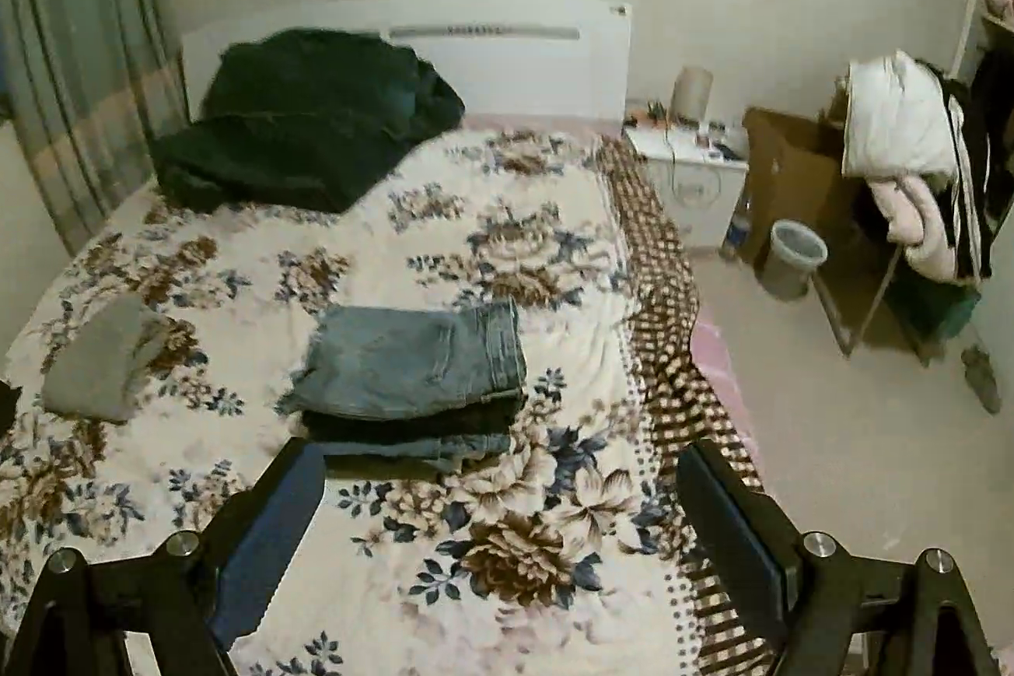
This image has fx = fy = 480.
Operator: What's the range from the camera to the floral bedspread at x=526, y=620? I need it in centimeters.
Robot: 52.3 cm
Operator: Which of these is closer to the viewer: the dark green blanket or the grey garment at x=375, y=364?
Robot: the grey garment
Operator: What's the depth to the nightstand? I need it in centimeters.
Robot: 158.3 cm
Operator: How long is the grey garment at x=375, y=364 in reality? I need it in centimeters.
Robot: 28.8 cm
